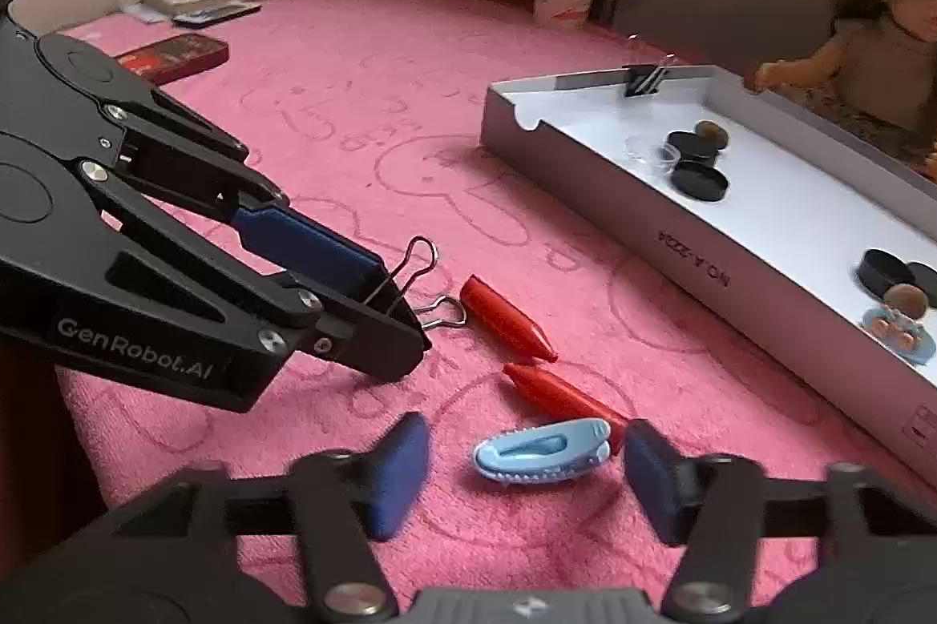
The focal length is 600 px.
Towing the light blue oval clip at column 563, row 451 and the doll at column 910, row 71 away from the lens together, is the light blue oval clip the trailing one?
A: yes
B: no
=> A: yes
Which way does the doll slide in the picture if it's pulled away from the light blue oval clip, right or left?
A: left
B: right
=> B: right
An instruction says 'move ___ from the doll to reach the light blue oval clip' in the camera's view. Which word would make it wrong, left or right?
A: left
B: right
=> B: right
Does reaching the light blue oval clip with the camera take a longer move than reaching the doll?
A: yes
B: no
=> B: no
